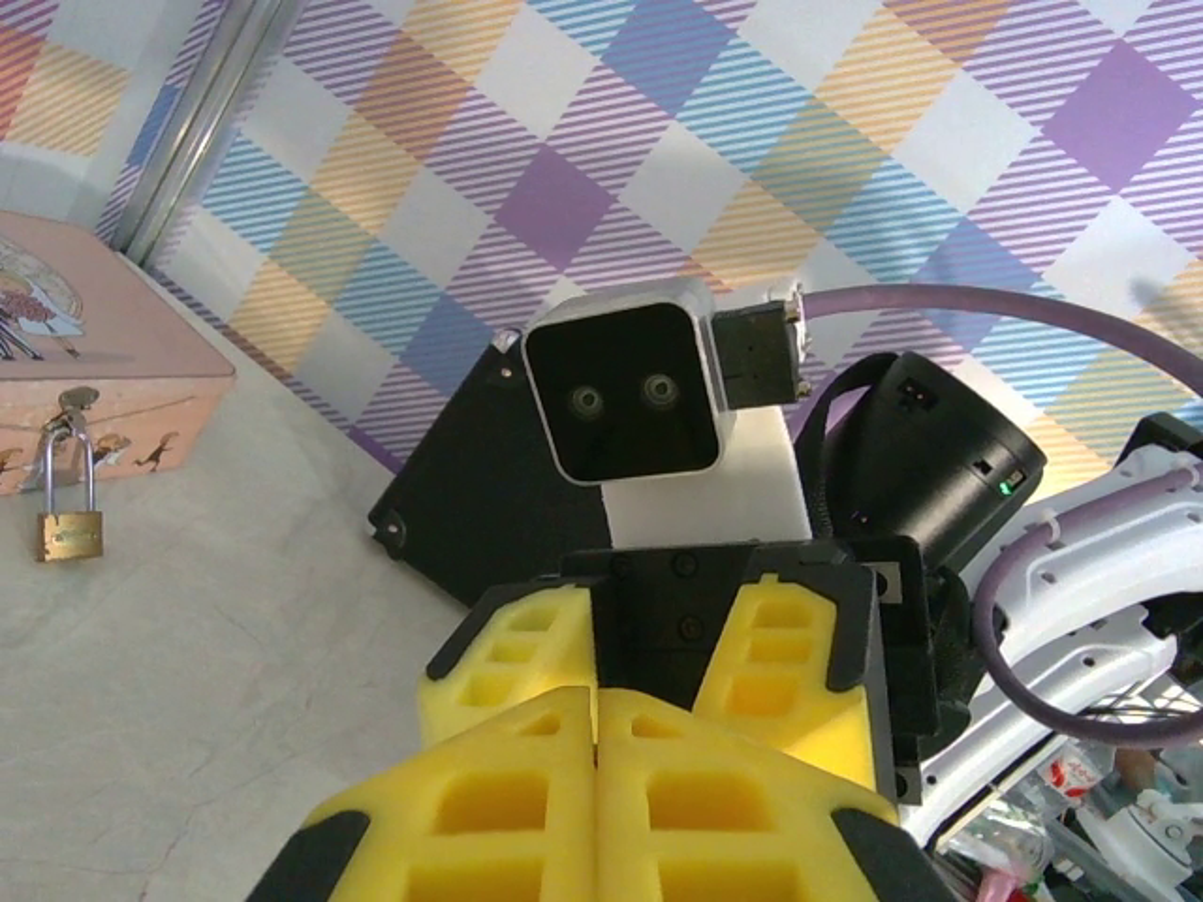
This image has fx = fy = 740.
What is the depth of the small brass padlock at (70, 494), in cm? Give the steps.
Actual size ≈ 7.8 cm
Opposite edges: (70, 419), (70, 559)
Size in pixels = 559 - 419 = 140 px
Depth = focal length * actual size / size in pixels = 740 * 7.8 / 140 = 41.2 cm
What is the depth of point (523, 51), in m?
0.689
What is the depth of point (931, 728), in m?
0.159
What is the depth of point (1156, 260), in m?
0.650
